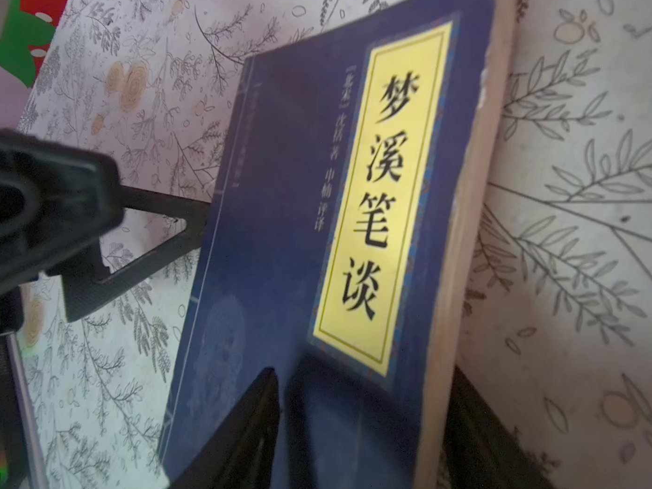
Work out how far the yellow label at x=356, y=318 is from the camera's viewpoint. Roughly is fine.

9 centimetres

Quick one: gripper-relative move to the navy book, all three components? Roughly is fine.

left by 1 centimetre, then up by 2 centimetres, then forward by 2 centimetres

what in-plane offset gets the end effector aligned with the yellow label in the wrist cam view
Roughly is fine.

right by 0 centimetres, then up by 2 centimetres

